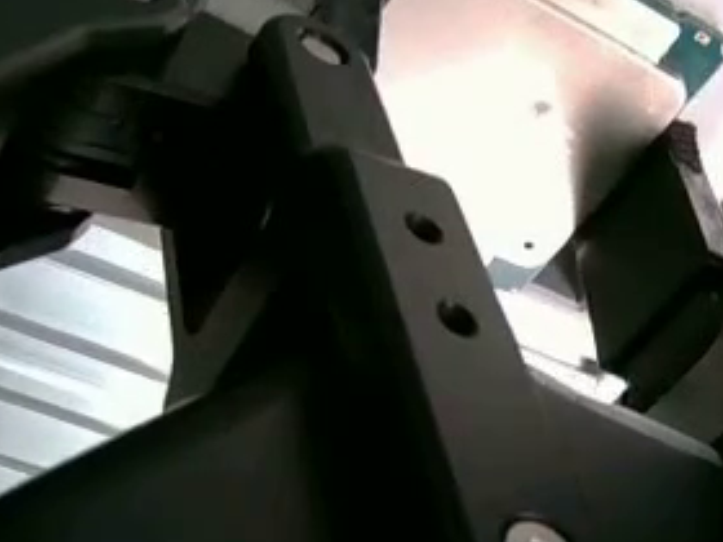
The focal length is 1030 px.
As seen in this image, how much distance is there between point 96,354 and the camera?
380 millimetres

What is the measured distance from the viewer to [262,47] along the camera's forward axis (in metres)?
0.111

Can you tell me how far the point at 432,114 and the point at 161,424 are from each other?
3.27 inches

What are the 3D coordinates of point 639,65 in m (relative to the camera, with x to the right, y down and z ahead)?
(0.039, -0.029, 0.142)

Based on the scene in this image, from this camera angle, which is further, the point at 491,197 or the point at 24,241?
the point at 491,197

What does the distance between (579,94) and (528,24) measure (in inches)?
0.52

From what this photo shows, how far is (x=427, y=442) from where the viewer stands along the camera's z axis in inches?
2.79

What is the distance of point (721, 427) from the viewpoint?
4.19 inches

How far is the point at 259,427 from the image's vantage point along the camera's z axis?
3.01 inches

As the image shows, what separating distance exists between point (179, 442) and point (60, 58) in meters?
0.043

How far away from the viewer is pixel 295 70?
10.6 cm

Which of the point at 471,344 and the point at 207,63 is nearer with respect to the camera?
the point at 471,344

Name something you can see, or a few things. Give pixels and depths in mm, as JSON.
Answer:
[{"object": "cpu", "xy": [548, 78], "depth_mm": 143}]

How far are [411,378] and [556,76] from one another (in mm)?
80

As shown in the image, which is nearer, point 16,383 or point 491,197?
point 491,197

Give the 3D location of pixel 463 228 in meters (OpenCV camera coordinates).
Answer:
(0.009, -0.004, 0.094)

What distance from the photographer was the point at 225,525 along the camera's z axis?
69 millimetres

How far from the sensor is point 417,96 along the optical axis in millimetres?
145
